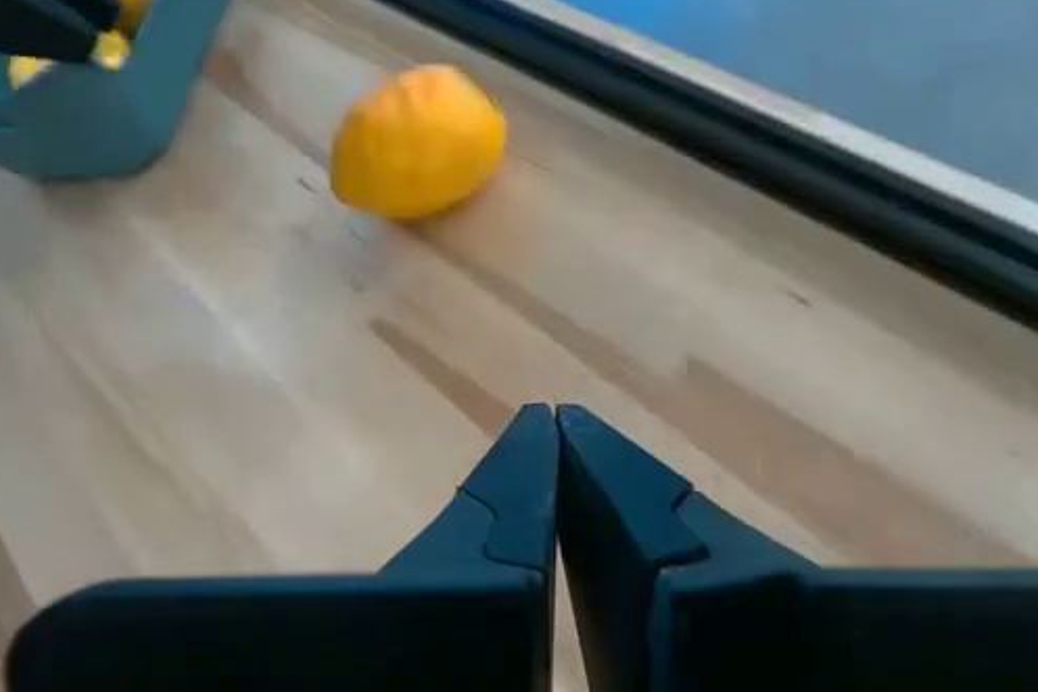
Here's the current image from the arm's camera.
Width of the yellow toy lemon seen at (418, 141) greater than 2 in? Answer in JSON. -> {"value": true}
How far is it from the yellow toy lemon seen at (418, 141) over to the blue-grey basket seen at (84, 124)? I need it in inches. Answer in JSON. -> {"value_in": 7.5}
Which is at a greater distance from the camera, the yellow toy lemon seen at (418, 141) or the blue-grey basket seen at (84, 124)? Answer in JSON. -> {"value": "blue-grey basket"}
